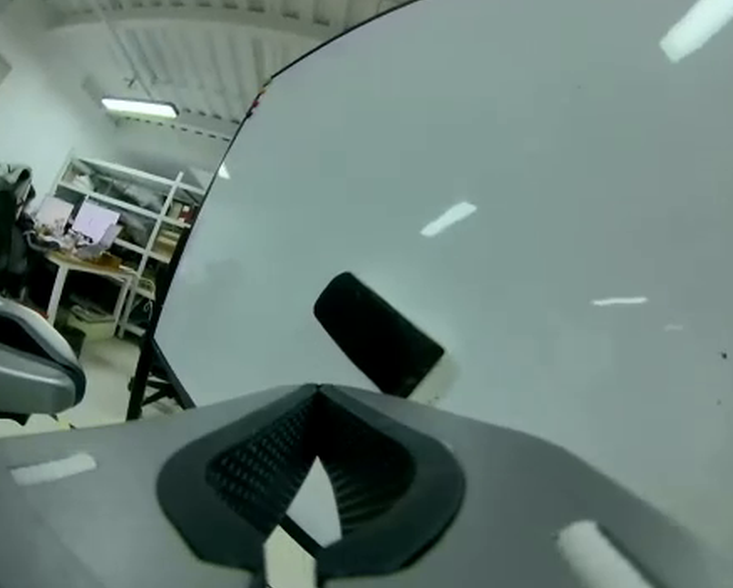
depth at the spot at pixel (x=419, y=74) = 10.8 inches
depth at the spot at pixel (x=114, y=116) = 74.2 inches
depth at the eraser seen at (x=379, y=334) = 7.3 inches
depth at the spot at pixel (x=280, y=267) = 12.3 inches
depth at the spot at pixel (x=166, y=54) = 47.9 inches
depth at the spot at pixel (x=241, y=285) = 13.8 inches
